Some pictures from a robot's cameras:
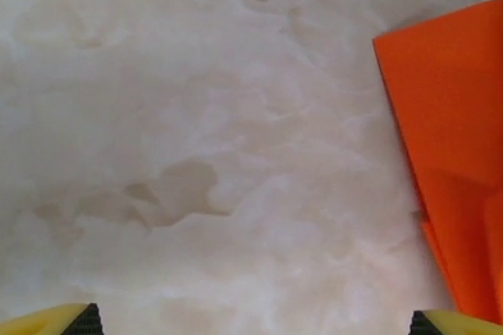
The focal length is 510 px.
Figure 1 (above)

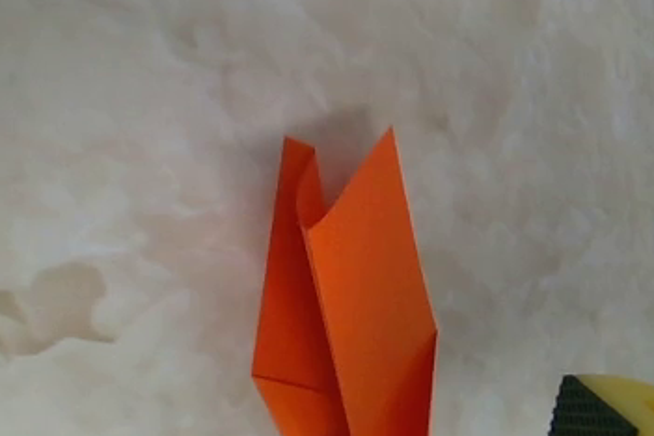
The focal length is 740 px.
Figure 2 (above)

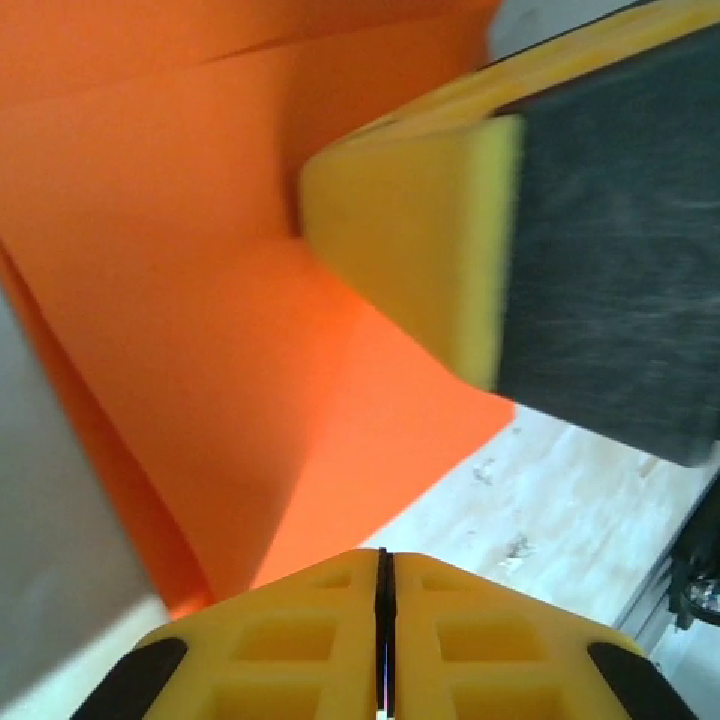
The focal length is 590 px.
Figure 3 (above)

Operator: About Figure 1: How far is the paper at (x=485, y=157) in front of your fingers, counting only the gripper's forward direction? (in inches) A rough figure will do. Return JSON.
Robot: {"result_in": 6}
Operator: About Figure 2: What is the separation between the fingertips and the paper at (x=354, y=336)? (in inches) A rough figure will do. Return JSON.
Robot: {"result_in": 7}
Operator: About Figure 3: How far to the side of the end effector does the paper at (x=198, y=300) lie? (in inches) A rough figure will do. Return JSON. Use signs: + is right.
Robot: {"right_in": -1}
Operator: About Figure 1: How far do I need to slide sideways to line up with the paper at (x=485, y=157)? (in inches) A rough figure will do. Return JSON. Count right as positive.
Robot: {"right_in": 5}
